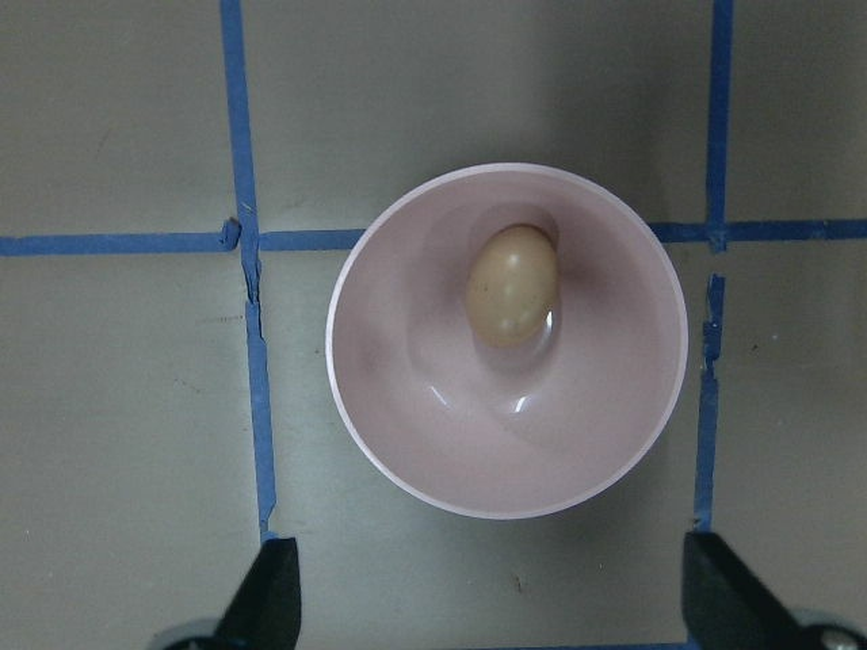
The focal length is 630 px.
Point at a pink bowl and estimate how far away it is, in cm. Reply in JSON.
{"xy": [485, 432], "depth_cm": 31.6}
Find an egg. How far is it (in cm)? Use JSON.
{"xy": [510, 298], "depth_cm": 28.3}
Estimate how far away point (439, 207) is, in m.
0.26
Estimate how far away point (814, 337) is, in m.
0.33
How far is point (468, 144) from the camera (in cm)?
30.9
